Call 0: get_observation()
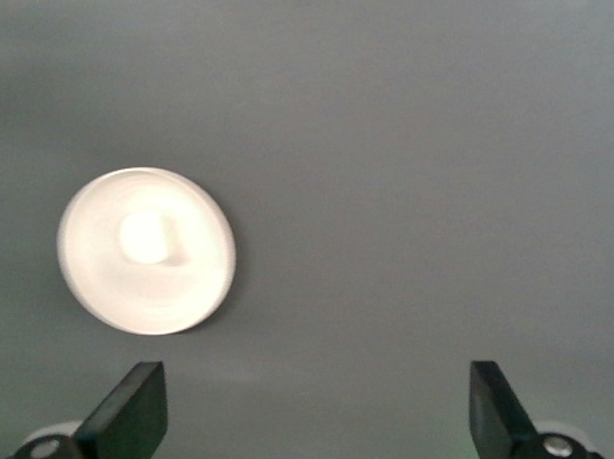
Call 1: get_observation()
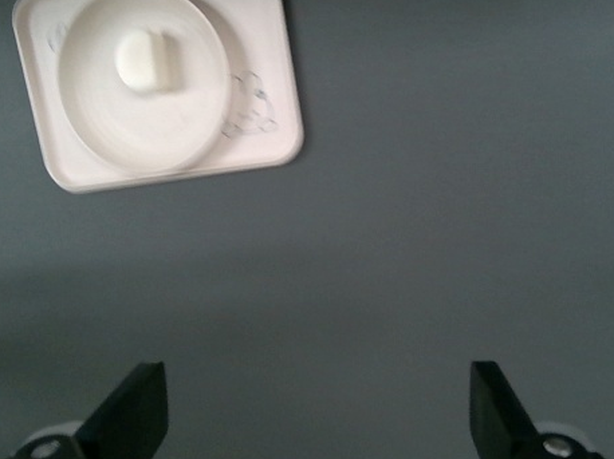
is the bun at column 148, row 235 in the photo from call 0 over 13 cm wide yes
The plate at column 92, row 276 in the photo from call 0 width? To fit around the plate at column 92, row 276 in the photo from call 0, the fingers should spread 20.6 cm.
